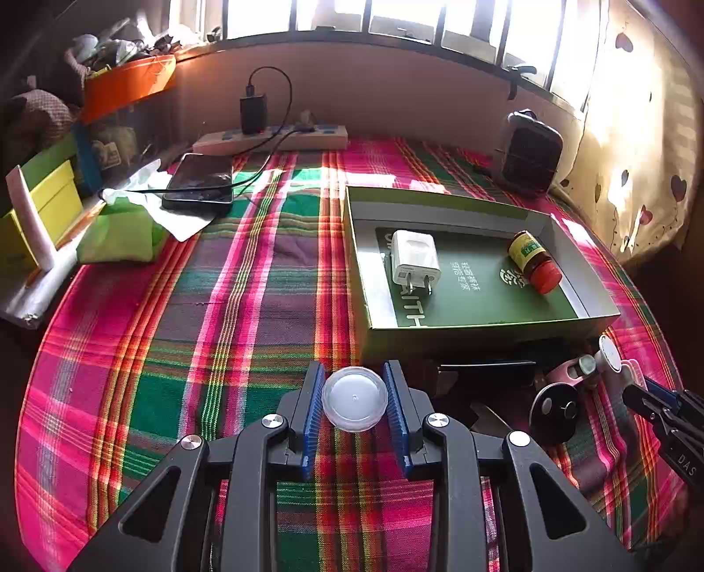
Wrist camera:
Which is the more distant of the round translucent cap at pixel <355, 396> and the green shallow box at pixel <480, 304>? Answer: The green shallow box, it's more distant.
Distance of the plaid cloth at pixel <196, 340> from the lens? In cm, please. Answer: Roughly 15.1 centimetres.
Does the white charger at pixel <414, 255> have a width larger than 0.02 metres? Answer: yes
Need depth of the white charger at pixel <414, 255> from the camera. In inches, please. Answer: About 7.3 inches from the camera.
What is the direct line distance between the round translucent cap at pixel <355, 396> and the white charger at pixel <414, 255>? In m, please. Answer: I get 0.116 metres.
